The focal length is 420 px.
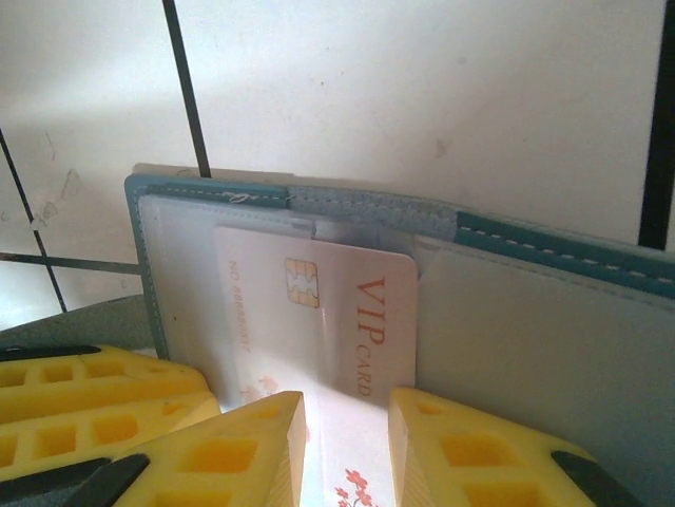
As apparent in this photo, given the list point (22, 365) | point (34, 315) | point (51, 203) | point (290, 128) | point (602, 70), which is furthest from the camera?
point (34, 315)

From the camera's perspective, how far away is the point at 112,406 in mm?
108

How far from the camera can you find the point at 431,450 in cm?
6.5

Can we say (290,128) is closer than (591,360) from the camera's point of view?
No

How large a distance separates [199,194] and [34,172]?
8.8cm

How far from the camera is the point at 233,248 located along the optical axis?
105mm

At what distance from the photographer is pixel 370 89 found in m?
0.084

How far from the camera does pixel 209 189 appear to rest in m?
0.109

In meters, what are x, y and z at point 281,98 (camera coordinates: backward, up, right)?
(-0.094, 0.036, -0.013)

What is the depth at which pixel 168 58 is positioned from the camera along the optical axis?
0.105 m

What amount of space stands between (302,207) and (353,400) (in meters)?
0.048

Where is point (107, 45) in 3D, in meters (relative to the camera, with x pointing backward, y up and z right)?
(-0.113, 0.058, -0.063)

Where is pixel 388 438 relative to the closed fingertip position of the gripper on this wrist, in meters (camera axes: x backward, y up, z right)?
(-0.002, -0.007, 0.010)

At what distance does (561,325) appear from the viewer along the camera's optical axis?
2.92 inches

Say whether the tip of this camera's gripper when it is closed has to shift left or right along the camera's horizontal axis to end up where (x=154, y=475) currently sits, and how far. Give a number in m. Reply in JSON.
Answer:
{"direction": "left", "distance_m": 0.028}

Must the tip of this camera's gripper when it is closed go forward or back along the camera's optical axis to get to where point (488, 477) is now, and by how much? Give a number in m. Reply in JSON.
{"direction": "back", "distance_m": 0.035}

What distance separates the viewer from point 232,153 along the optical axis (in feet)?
0.347

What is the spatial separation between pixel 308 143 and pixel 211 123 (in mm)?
29

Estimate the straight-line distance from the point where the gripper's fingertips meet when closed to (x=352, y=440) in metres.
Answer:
0.017

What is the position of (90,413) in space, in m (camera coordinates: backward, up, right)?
(-0.103, -0.039, -0.062)

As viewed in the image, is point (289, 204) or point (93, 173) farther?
point (93, 173)

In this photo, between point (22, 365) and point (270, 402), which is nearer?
point (270, 402)

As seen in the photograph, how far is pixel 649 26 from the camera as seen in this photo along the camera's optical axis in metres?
0.061

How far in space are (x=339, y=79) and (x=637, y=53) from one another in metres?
0.051

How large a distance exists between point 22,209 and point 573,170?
7.52 inches

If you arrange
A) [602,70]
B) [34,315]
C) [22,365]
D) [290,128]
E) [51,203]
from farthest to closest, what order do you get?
[34,315] → [51,203] → [22,365] → [290,128] → [602,70]

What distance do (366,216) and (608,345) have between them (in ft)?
0.164
